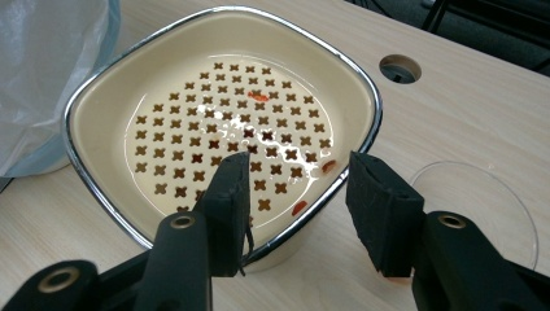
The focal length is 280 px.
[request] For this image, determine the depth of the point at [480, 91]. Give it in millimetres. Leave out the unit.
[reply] 318
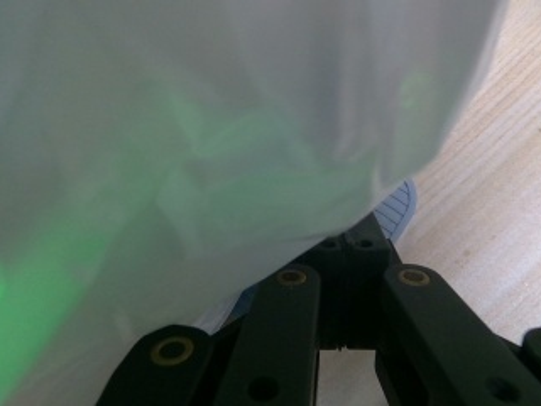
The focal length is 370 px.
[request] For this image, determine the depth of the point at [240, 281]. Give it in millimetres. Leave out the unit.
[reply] 101
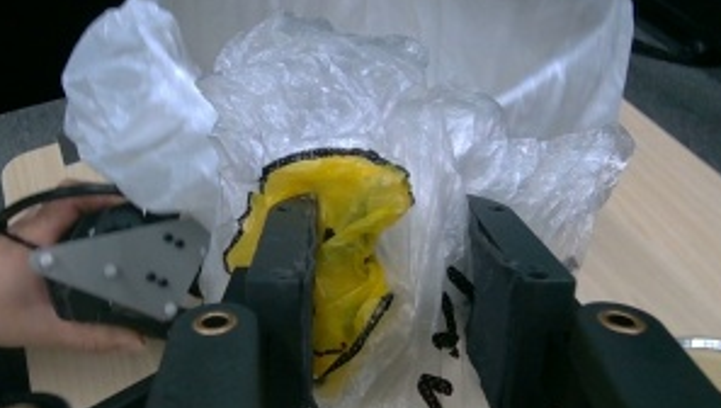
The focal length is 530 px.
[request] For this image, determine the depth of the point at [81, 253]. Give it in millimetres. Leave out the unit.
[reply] 235
